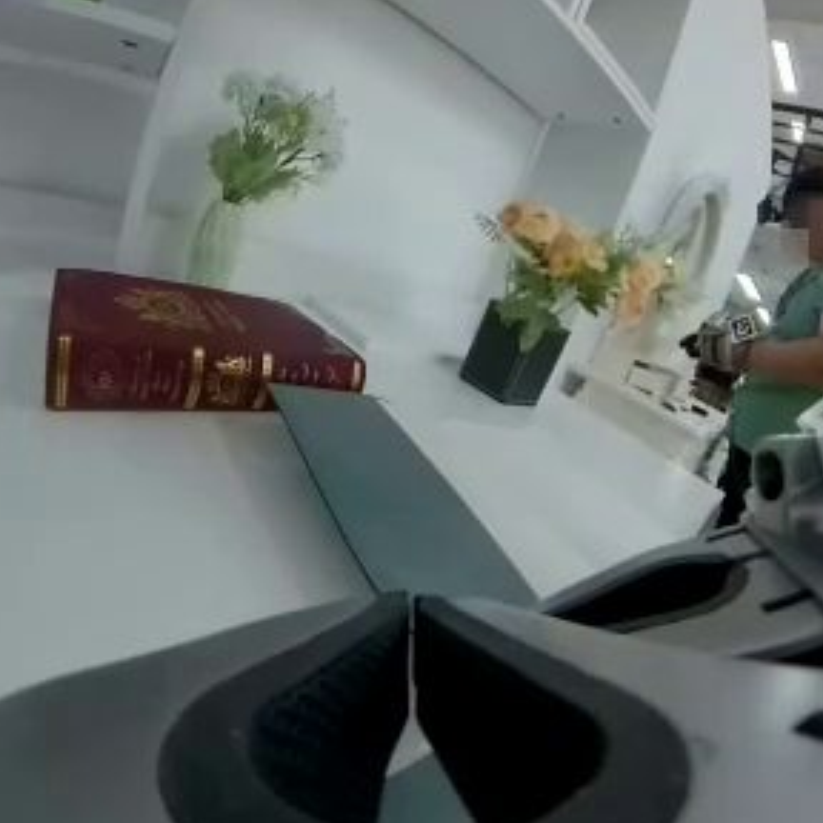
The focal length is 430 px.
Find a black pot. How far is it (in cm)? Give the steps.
Position in the image: (510, 375)
Edge pixels: (472, 341), (548, 373)
Span in pixels = √((548 − 472)² + (373 − 341)²) = 82 px
Real span ≈ 11.2 cm
Distance from the camera = focal length × real span / span in pixels = 430 × 11.2 / 82 = 58.7 cm
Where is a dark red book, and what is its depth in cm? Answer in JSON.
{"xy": [130, 338], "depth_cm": 22.7}
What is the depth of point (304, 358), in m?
0.309
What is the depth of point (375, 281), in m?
0.777
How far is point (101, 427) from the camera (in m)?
0.213
